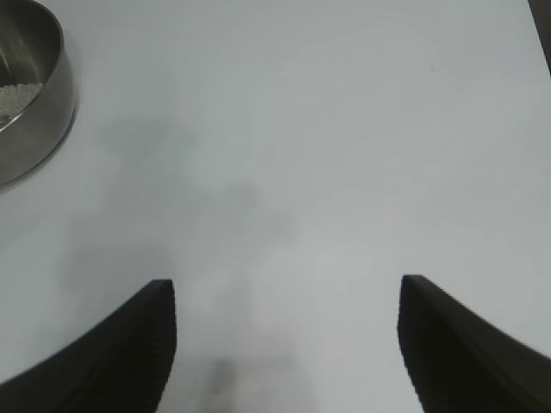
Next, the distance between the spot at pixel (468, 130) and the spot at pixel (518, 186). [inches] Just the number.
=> 2.8
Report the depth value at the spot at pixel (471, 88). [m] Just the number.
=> 0.453
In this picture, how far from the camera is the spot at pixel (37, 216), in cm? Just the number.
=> 37.4
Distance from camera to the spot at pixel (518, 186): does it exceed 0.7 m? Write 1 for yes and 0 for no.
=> 0
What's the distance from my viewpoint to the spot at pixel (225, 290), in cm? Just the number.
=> 33.9
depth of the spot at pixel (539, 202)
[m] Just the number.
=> 0.385
